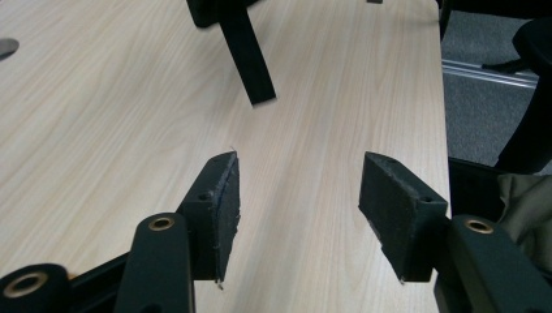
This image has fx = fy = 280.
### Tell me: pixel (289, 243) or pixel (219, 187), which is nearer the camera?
pixel (219, 187)

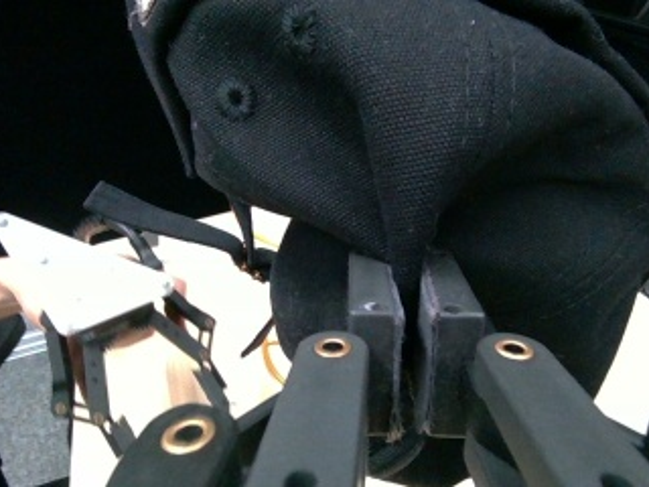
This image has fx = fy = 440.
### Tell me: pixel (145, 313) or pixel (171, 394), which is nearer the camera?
pixel (145, 313)

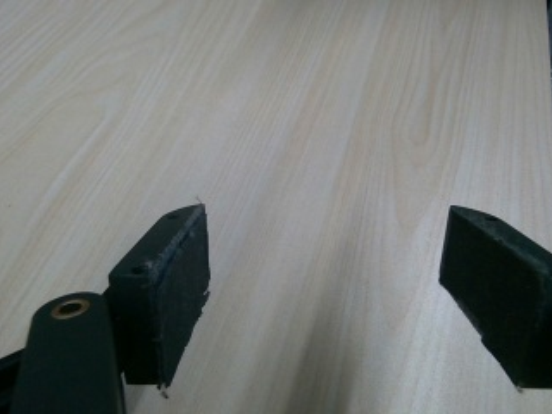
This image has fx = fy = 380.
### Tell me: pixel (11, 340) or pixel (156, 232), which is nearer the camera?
pixel (156, 232)

